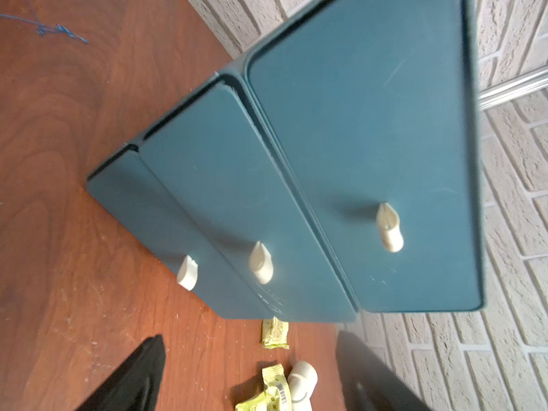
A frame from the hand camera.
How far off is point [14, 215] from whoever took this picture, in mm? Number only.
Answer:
129
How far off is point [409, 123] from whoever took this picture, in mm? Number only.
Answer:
97
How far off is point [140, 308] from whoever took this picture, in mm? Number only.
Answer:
182
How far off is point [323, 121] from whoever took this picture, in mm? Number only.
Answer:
101
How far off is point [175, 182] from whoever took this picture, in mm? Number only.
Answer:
136
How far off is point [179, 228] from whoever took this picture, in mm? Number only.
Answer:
165
